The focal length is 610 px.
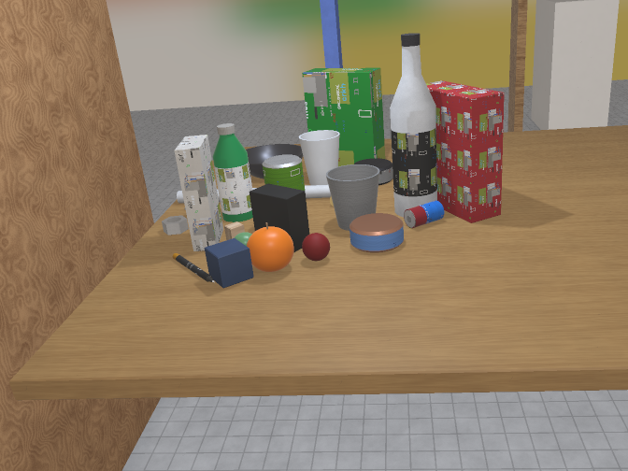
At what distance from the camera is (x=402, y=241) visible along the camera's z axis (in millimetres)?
956

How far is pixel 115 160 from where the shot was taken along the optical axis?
1529 mm

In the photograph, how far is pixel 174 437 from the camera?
1581 millimetres

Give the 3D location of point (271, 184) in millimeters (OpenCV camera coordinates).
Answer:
(-69, -83, 1006)

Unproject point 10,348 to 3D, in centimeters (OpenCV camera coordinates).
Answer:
(-53.1, 19.7, 110.5)

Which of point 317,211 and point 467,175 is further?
point 317,211

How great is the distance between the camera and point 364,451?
57.52 inches

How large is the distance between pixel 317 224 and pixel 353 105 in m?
0.341

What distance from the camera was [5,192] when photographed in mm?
1108

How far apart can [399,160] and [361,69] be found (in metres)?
0.342

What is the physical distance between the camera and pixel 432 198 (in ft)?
3.441

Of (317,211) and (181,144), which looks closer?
(181,144)

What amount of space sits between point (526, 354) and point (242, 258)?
0.413 metres

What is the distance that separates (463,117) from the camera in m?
0.958

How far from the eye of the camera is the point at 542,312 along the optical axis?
73.9cm

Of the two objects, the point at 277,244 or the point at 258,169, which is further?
the point at 258,169

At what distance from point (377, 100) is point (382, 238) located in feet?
1.510
